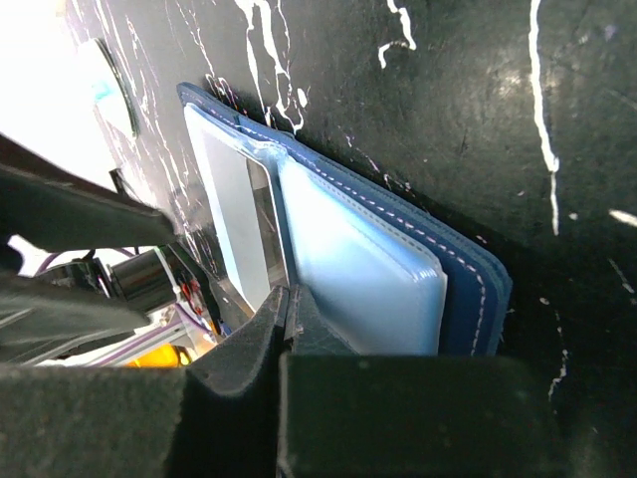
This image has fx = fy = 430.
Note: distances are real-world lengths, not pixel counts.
Find the distance between point (x=246, y=275) and point (x=206, y=365). 11.5 centimetres.
Out of point (x=397, y=74) and point (x=146, y=147), which is closer in? Point (x=397, y=74).
depth of point (x=206, y=365) 7.8 centimetres.
Report the depth value at point (x=246, y=275). 19.2 centimetres.
